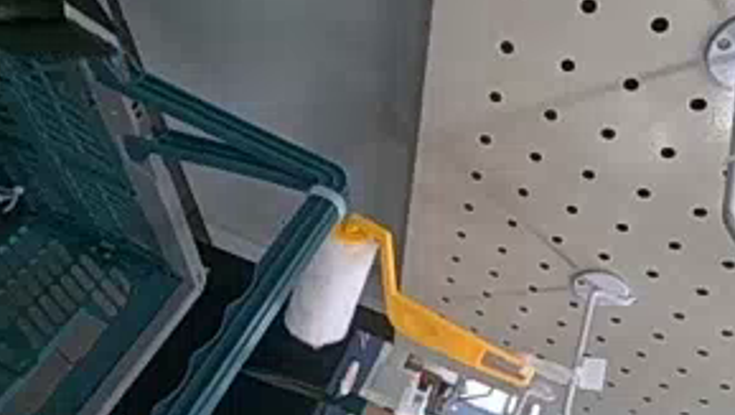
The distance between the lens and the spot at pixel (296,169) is twenty-three centimetres.
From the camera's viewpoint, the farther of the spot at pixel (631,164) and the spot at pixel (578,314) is the spot at pixel (578,314).
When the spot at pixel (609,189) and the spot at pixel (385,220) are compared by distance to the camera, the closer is the spot at pixel (609,189).
